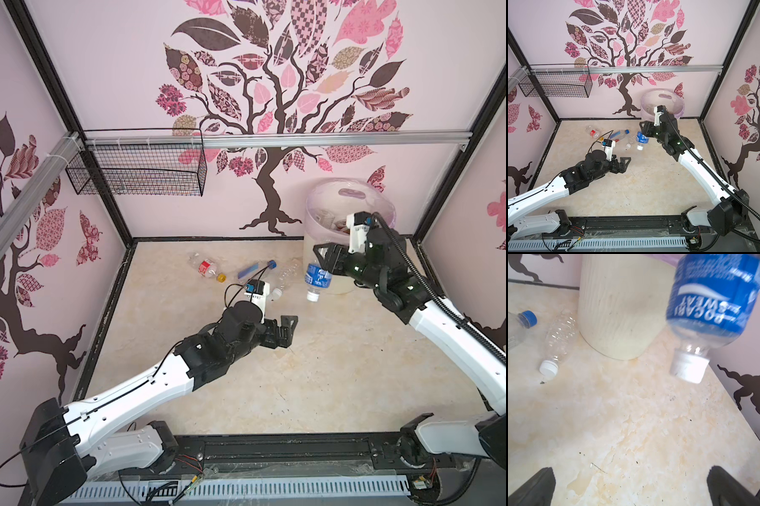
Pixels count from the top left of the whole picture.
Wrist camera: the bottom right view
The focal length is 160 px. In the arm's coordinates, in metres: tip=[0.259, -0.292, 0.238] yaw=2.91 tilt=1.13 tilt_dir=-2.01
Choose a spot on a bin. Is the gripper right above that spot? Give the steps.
Bin: at (616, 308)
Spot straight below the gripper: (573, 497)
Gap right in the image ≈ 0.008 m
Gap up in the image ≈ 0.289 m
Image right, in the arm's axes = (cos(yaw), sin(yaw)) = (cos(2.91), sin(2.91)) = (-0.973, 0.230)
Image up, in the arm's axes = (-sin(yaw), cos(yaw)) = (-0.230, -0.973)
Move = gap right * image right + gap up * image up = 0.008 * (-0.973, 0.230) + 0.289 * (-0.230, -0.973) = (-0.074, -0.279) m
New position = tip + move = (0.259, -0.292) + (-0.074, -0.279) = (0.185, -0.571) m
Distance to move = sqrt((-0.074)^2 + (-0.279)^2) = 0.289 m
Lined up (within 0.02 m)? 0.289 >= 0.02, so no
